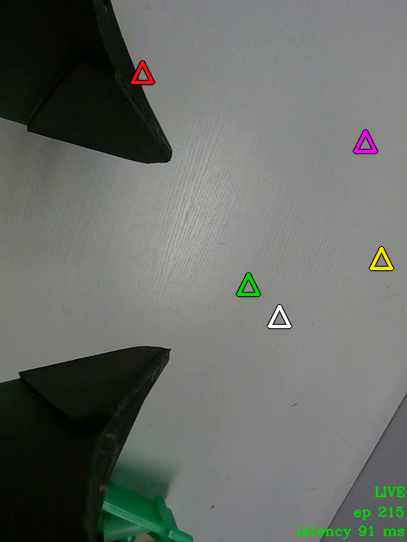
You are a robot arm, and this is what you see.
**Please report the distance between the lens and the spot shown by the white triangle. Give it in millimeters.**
418

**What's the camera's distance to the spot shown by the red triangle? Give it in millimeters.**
316

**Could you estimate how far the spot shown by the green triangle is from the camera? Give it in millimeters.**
399

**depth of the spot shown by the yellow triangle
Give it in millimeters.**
417

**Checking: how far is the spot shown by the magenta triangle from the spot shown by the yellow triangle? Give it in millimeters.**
147

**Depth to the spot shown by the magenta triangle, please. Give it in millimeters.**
370

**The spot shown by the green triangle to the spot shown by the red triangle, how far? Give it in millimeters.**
251

